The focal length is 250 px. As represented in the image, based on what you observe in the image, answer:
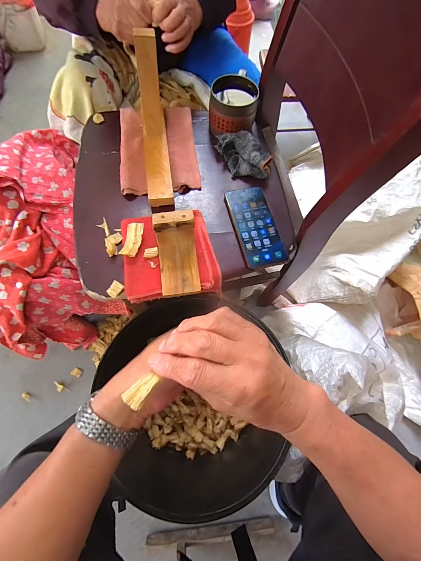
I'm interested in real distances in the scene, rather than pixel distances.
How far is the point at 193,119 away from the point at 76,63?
29.4 cm

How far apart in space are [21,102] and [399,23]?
1.592 meters

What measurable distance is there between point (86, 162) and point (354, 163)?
47.4 cm

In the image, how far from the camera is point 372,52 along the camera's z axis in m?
0.300

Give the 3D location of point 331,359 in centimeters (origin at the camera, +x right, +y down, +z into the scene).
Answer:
(16.9, 11.0, 34.4)

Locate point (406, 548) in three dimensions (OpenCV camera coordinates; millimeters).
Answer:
(175, 239, 220)

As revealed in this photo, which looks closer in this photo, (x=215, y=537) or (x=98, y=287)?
(x=98, y=287)

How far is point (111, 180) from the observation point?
47.9 centimetres

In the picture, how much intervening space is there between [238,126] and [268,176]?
0.393 ft

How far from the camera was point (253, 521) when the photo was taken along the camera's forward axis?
0.637 meters

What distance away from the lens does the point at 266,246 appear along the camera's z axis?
0.437m

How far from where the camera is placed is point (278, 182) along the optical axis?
0.500 m

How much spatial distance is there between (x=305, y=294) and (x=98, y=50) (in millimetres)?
869

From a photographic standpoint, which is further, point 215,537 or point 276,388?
point 215,537

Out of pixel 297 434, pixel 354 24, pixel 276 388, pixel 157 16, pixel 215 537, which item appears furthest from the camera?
pixel 215 537

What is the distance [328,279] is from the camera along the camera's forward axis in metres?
0.723

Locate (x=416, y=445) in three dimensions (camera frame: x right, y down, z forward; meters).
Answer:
(0.603, 0.485, 0.724)

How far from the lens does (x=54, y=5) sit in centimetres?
50.6

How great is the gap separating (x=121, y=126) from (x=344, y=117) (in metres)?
0.427

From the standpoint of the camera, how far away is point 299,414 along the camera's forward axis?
22.0 centimetres

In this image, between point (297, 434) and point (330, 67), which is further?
point (330, 67)

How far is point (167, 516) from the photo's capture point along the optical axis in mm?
343

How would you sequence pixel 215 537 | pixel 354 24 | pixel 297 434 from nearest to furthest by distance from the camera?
pixel 297 434
pixel 354 24
pixel 215 537
